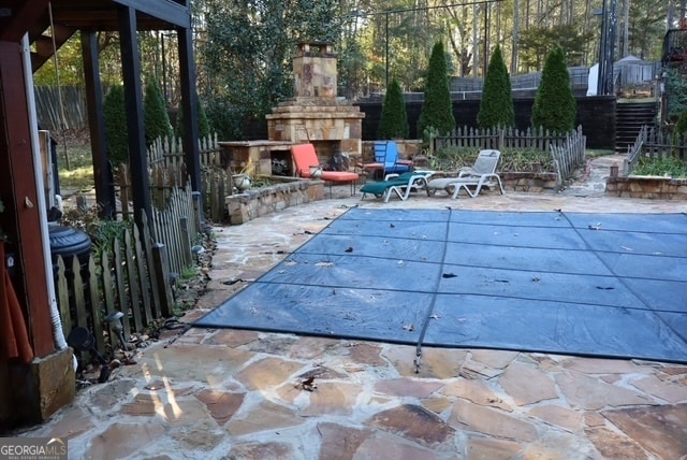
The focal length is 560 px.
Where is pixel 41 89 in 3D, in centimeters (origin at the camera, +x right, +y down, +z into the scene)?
(-926, -429, 1723)

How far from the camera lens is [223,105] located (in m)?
14.6

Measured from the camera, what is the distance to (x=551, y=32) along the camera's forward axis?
87.0ft

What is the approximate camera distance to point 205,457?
2.31m

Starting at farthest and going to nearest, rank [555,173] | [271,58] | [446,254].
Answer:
1. [271,58]
2. [555,173]
3. [446,254]

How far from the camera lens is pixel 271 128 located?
11.5 m

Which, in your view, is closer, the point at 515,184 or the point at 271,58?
the point at 515,184

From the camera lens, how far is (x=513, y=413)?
8.69 feet

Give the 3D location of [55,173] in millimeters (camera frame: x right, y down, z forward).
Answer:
(-3186, -623, 6215)

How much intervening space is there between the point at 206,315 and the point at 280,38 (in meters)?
11.5

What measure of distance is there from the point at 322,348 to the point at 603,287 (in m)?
2.46

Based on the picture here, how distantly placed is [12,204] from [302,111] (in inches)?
347

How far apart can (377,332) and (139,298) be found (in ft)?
5.18

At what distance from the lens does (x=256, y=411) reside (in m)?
2.69

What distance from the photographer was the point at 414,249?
5.79 metres

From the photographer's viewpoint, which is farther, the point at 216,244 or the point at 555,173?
the point at 555,173

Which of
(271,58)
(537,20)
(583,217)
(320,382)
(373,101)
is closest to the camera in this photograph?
(320,382)

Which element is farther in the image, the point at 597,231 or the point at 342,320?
the point at 597,231

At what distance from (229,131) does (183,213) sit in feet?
32.5

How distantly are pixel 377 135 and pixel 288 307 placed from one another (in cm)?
1186

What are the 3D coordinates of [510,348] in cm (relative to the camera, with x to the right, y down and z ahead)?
(100, 71, 336)

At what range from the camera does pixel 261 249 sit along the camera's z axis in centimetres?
595

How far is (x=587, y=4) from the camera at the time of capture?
32438 millimetres
